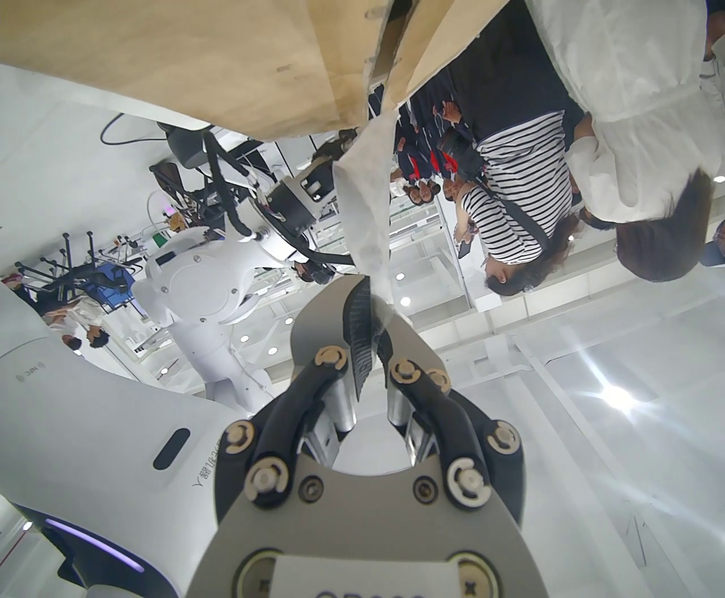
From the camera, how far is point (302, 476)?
approximately 63 millimetres
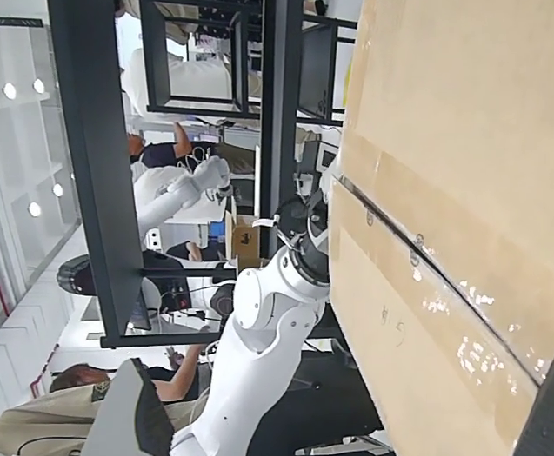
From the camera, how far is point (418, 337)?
approximately 192 millimetres
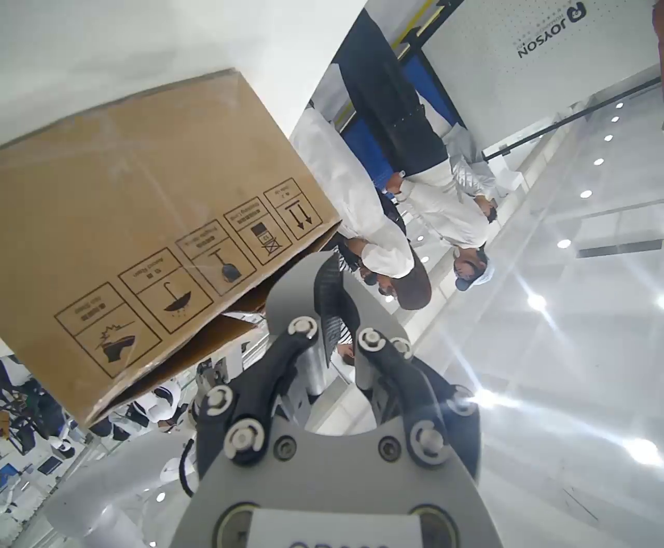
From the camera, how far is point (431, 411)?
approximately 66 millimetres
